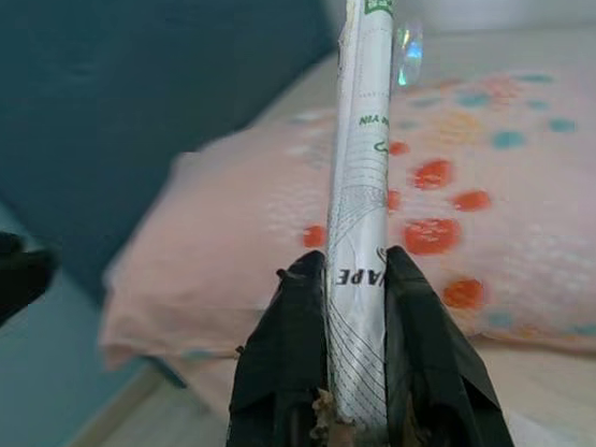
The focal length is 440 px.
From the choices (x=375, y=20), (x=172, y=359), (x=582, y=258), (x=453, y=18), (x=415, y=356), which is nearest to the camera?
(x=415, y=356)

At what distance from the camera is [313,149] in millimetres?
476

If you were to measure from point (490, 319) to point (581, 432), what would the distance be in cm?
10.0

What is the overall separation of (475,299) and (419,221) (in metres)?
0.077

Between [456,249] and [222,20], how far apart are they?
74.7 cm

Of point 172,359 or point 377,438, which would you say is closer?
point 377,438

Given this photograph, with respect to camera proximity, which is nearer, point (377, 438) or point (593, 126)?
point (377, 438)

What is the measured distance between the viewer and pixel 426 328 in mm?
72

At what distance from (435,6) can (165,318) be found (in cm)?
85.9

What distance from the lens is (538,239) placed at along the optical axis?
0.332 metres

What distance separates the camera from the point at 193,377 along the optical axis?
581mm

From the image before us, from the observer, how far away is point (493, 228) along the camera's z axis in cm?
34.6

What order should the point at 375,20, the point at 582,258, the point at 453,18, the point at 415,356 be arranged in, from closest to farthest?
the point at 415,356 < the point at 375,20 < the point at 582,258 < the point at 453,18

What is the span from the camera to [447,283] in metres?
0.357

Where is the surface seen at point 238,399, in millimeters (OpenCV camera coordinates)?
(-9, 27, 67)

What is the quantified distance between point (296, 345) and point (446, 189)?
334 mm

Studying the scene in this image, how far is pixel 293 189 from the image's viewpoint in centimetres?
44.4

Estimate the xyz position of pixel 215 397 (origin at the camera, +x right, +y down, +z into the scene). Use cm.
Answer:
(-10.7, 22.6, 57.3)

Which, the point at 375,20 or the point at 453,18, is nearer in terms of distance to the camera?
the point at 375,20

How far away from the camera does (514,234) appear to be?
13.34 inches

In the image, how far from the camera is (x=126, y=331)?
1.694 feet

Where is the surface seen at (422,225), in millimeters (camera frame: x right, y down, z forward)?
(106, 1, 369)
